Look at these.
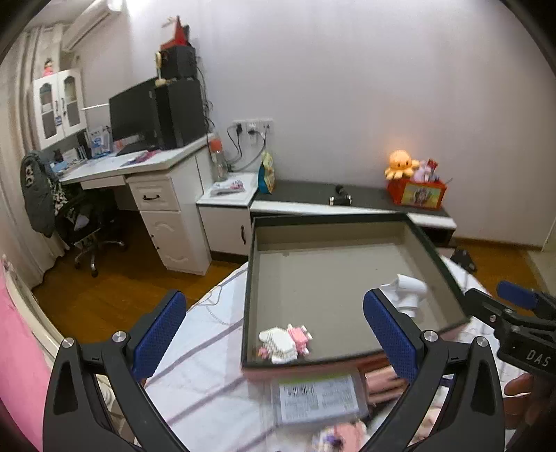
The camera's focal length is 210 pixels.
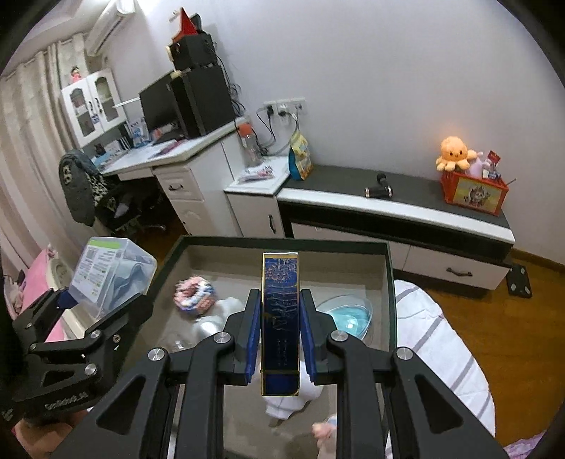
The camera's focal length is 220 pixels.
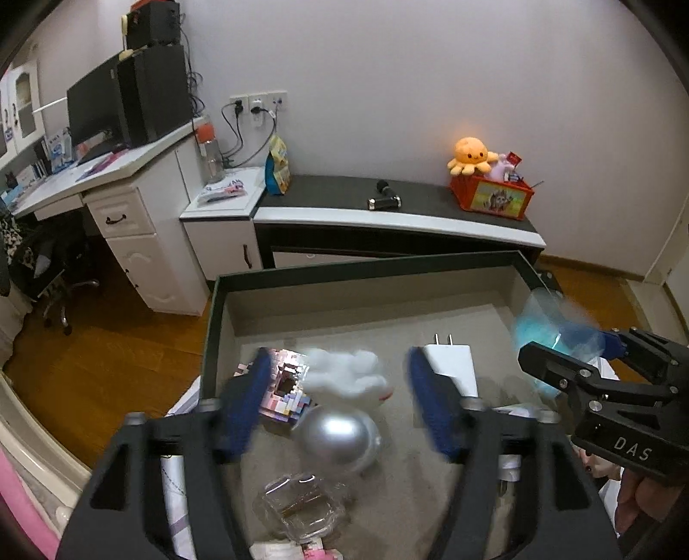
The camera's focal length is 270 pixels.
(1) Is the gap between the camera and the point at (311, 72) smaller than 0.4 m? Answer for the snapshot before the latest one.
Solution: No
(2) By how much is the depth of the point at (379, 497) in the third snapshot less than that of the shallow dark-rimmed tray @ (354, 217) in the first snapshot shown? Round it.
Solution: 0.22 m
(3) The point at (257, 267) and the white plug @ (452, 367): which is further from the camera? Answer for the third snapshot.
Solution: The point at (257, 267)
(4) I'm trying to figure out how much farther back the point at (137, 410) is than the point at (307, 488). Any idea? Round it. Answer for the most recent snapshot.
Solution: Roughly 0.61 m
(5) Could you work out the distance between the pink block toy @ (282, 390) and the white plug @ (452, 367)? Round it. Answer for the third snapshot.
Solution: Roughly 0.12 m
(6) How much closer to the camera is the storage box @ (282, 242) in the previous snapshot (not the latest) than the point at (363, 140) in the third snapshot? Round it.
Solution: 0.73 m
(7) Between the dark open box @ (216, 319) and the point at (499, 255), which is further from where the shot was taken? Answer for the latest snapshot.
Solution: The point at (499, 255)
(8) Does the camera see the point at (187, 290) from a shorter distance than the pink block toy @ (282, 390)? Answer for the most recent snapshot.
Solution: No
